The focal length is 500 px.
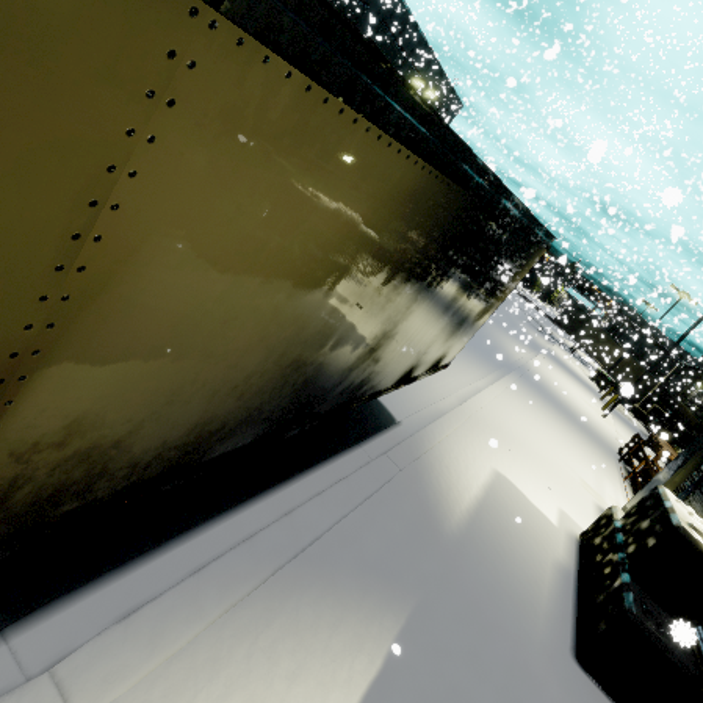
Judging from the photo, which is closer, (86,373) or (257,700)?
(86,373)

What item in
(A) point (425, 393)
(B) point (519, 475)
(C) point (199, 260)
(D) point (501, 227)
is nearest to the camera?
(C) point (199, 260)

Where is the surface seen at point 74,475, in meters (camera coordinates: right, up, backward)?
(-1.31, -0.57, -2.50)

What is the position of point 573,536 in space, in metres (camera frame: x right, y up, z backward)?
(4.28, -3.45, -9.96)

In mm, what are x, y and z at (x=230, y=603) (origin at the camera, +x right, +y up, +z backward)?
(-890, -1843, -4021)

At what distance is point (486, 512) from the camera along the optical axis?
27.0 ft

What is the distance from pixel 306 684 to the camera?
156 inches

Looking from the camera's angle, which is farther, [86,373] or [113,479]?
[113,479]

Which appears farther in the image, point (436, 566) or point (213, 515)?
point (436, 566)

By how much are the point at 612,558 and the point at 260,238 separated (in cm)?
804

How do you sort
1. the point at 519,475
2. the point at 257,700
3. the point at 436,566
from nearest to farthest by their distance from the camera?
the point at 257,700, the point at 436,566, the point at 519,475

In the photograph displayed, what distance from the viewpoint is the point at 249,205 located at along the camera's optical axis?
1.92 m

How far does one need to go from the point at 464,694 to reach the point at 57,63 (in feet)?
18.4

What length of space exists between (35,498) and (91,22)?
211 centimetres

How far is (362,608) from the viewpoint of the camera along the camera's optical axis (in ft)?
16.1

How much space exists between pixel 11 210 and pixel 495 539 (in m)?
7.76

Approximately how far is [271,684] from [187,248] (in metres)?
3.29

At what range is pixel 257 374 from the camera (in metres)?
3.19

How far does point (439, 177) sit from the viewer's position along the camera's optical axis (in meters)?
2.97

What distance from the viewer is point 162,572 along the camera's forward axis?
4.11 metres

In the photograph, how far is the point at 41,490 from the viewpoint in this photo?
7.88ft

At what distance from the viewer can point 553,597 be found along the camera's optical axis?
7.51 m

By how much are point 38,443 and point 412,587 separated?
14.7ft
